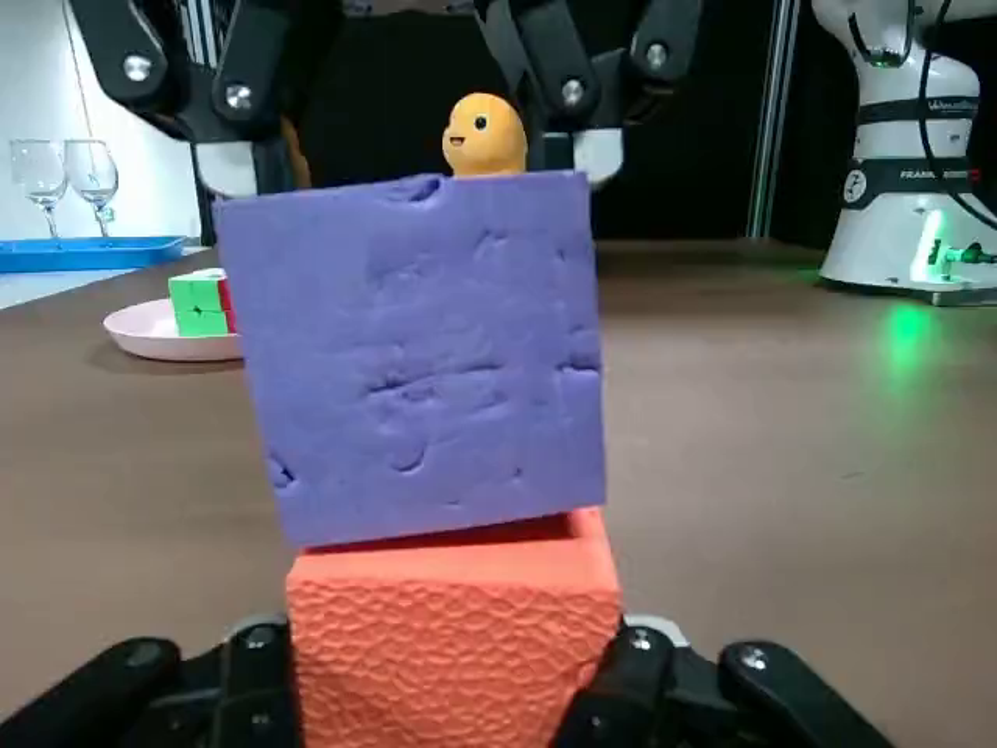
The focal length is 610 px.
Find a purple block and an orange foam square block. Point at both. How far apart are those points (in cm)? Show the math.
Purple block: pixel (416, 312), depth: about 9.1 cm
Orange foam square block: pixel (455, 639), depth: about 10.0 cm
Difference across the image: about 5.3 cm
Depth difference = 10.0 - 9.1 = 0.9 cm
Distance = sqrt(difference across the image^2 + depth difference^2) = sqrt(5.3^2 + 0.9^2) = 5.4 cm
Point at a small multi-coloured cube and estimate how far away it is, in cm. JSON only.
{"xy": [198, 295], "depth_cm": 46.4}
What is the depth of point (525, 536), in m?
0.109
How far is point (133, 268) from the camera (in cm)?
97.8
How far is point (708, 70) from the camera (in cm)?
124.4
